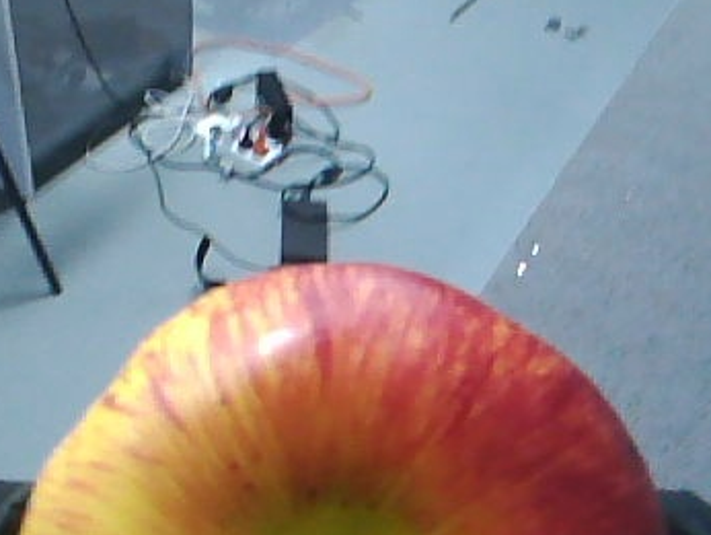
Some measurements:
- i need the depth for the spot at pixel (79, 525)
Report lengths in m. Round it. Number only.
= 0.10
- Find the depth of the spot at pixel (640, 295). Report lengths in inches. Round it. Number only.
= 32
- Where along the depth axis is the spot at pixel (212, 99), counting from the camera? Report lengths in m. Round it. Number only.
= 2.56
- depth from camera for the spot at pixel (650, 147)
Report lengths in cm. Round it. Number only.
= 98
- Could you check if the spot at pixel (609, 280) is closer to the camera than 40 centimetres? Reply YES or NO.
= NO
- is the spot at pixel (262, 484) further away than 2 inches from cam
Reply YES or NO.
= YES
